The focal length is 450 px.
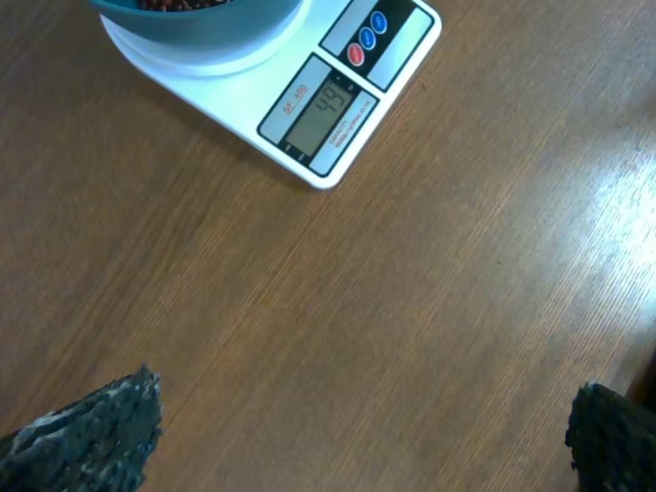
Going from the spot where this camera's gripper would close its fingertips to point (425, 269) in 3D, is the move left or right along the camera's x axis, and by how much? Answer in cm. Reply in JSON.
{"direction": "right", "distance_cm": 5.9}

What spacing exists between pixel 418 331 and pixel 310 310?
75 millimetres

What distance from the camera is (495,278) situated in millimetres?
300

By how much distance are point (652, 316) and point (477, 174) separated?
0.527 feet

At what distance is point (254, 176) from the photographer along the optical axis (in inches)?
12.42

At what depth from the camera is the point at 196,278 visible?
0.309 m

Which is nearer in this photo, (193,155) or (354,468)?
(354,468)

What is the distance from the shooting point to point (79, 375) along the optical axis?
0.304m

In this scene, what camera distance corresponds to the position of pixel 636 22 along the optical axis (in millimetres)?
319

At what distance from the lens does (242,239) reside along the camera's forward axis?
311 mm

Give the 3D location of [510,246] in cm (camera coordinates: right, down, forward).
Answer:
(12.9, 0.0, 30.2)

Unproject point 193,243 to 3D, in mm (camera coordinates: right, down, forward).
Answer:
(-90, -1, 311)

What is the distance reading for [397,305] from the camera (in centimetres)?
30.1

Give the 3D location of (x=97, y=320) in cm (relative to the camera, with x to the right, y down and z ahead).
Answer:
(-15.1, 4.9, 30.8)

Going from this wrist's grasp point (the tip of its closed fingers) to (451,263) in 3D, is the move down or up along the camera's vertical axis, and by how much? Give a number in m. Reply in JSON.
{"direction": "up", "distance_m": 0.022}

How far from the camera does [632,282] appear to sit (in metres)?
0.296

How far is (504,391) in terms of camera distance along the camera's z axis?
0.954 feet

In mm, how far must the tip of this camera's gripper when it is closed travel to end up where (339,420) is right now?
215

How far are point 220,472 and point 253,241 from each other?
0.497ft

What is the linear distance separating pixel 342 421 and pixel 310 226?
0.132 meters

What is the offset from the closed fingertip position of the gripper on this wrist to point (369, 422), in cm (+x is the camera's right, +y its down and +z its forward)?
(1.9, 8.4, 19.8)

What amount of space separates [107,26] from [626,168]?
1.235ft

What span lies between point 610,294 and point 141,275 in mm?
325

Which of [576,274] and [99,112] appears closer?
[576,274]

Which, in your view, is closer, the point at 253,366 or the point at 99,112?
the point at 253,366
